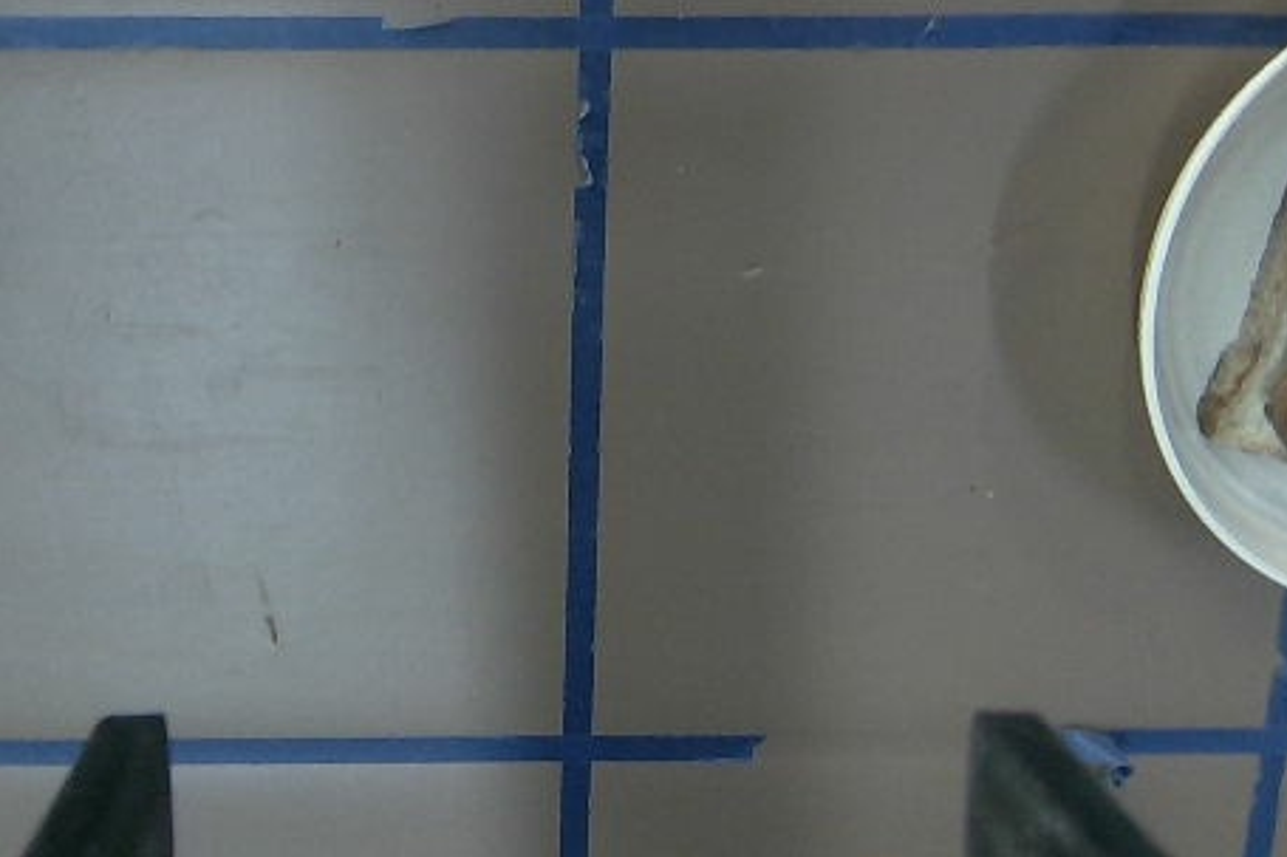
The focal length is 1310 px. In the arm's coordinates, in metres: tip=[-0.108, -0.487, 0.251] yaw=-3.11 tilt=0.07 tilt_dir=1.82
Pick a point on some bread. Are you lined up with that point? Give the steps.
Bread: at (1282, 383)
Where the gripper would land: (489, 313)
Error right in the image ~ 0.235 m
Error up in the image ~ -0.022 m
Image right, in the arm's axes = (cos(yaw), sin(yaw)) = (cos(-3.11), sin(-3.11)) = (-1.000, -0.032)
Image up, in the arm's axes = (-sin(yaw), cos(yaw)) = (0.032, -1.000)
Move = error right * image right + error up * image up = 0.235 * (-1.000, -0.032) + (-0.022) * (0.032, -1.000) = (-0.236, 0.014) m
Target = tip + move = (-0.108, -0.487) + (-0.236, 0.014) = (-0.344, -0.473) m
Length of the move = sqrt((-0.236)**2 + 0.014**2) = 0.236 m
Lined up (within 0.02 m)? 0.236 >= 0.02, so no
